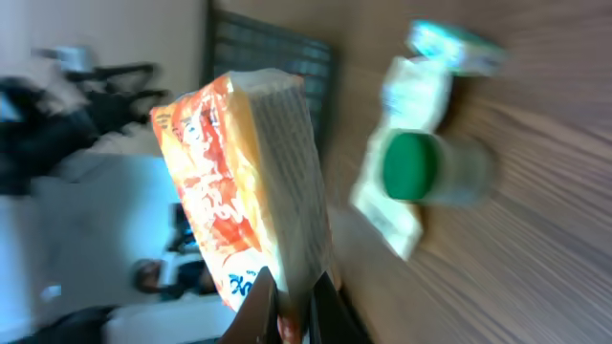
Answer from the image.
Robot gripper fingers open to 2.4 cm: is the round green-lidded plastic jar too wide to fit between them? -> Yes.
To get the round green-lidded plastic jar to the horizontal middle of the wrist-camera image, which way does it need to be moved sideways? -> Left.
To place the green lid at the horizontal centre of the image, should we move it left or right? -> Left.
